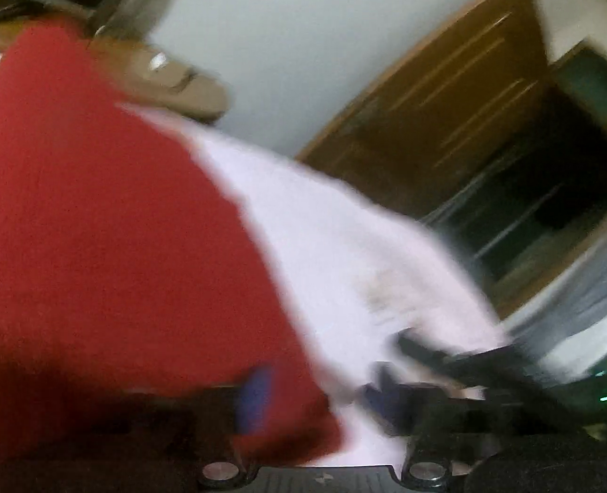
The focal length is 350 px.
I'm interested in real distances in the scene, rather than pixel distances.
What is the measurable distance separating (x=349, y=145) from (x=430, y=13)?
0.67 m

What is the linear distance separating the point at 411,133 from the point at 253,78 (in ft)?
2.36

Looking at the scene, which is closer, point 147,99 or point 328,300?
point 328,300

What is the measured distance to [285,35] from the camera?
101.0 centimetres

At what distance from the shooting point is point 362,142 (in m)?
1.37

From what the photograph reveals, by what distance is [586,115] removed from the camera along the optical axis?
1.39 m

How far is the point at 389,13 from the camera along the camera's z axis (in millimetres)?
1067

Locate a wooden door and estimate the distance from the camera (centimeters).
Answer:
(442,110), 138.9 centimeters

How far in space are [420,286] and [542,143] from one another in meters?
2.69

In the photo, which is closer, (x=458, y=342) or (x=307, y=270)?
(x=307, y=270)

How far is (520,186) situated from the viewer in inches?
113.31

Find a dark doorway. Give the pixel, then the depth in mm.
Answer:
[560, 205], 2647 mm

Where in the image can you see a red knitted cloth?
(89,242)

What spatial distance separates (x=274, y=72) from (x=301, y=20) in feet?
0.69

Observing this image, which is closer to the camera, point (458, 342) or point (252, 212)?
point (252, 212)

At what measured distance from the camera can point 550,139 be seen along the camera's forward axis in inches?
90.93

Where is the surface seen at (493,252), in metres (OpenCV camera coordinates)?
(1.793, 0.018, 2.996)

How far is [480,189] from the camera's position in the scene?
311.4 cm

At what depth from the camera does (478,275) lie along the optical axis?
3051 millimetres

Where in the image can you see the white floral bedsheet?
[348,242]

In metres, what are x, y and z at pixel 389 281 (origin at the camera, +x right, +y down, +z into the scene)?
(0.124, 0.050, 0.499)
